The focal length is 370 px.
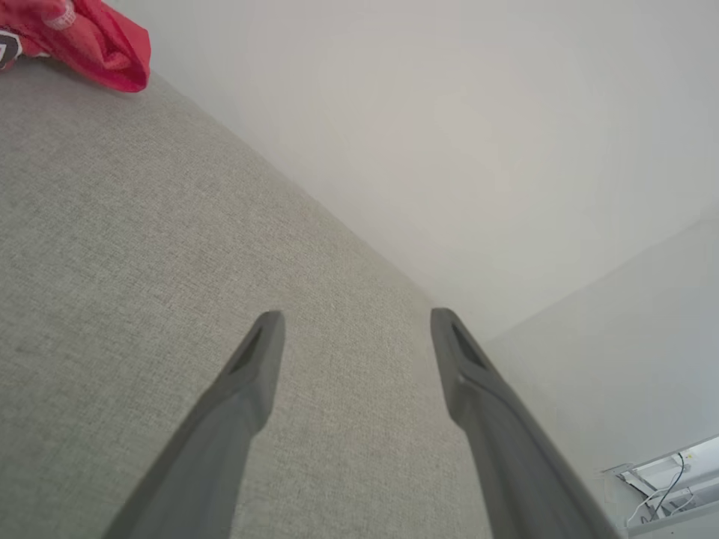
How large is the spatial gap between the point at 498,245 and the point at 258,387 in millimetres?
665

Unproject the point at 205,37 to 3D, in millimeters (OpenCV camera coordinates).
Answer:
(-202, -304, 470)

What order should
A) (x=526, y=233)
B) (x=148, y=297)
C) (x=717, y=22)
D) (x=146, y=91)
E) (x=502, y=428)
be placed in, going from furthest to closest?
(x=526, y=233), (x=717, y=22), (x=146, y=91), (x=148, y=297), (x=502, y=428)

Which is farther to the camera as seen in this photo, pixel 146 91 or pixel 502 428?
pixel 146 91

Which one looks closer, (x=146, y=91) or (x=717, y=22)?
(x=146, y=91)

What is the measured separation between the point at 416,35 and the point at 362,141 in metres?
0.159

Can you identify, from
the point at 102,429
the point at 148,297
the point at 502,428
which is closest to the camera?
the point at 502,428

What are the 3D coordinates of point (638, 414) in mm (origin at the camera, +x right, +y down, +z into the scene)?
(791, 412, 1024)

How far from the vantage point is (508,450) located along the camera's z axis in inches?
2.52

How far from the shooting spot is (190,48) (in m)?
0.477

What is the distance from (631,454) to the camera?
1151 millimetres

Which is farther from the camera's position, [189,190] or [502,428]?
[189,190]

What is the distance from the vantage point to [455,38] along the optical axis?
0.468 meters

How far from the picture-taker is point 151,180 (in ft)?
0.795

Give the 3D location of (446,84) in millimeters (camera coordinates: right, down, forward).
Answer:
(120, -259, 504)

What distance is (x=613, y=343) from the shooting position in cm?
85.1

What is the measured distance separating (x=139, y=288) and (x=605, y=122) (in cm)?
63.2

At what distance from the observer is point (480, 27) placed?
45.9 centimetres

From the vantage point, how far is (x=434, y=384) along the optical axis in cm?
32.7

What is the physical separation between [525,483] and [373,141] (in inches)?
21.60

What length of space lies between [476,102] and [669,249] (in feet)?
1.616

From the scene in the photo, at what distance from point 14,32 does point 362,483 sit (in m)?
0.330

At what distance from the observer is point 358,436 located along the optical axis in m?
0.235
